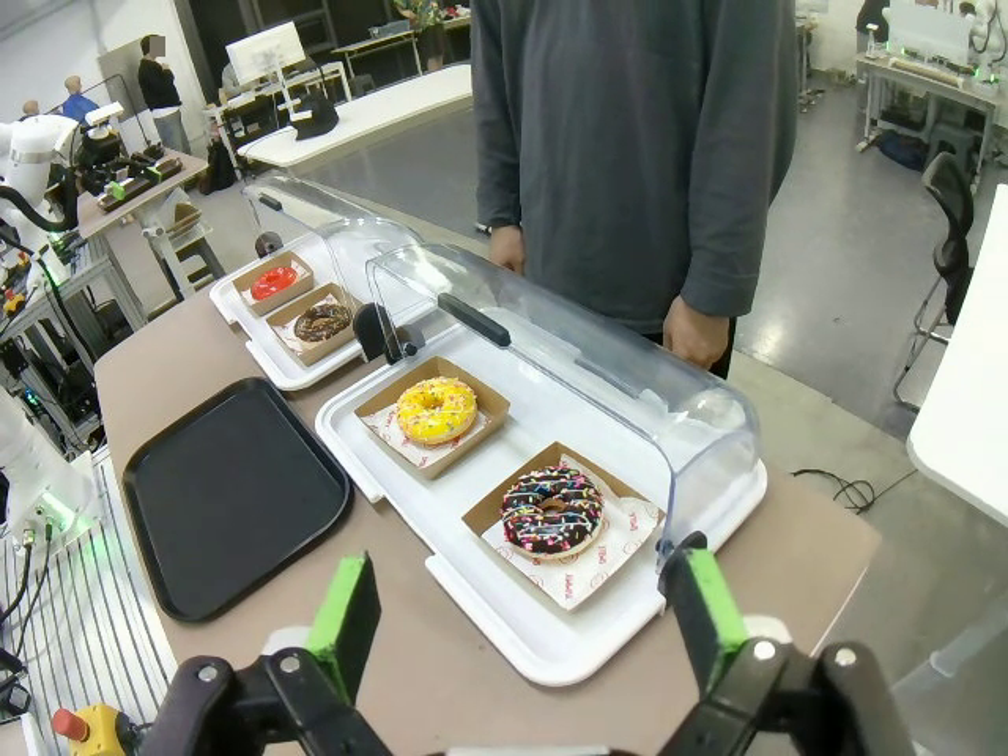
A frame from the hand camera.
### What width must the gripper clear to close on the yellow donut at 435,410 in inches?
3.7 inches

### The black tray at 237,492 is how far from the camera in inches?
24.9 inches

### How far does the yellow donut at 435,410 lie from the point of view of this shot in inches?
24.7 inches

